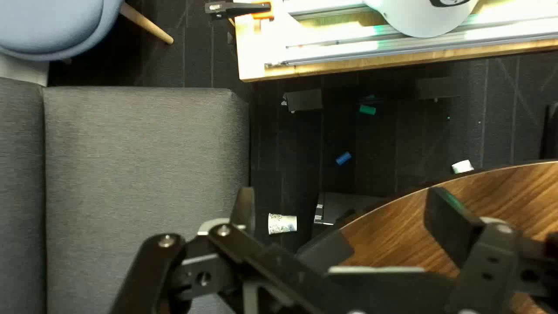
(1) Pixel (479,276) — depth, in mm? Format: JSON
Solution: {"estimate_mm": 85}
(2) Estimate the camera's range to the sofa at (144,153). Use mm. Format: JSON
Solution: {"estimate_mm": 1043}
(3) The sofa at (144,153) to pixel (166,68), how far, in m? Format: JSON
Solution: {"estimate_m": 0.561}
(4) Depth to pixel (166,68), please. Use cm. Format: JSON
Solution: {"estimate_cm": 144.2}
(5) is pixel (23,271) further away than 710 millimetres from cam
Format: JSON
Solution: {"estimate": true}
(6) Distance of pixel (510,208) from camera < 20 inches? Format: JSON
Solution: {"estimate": true}
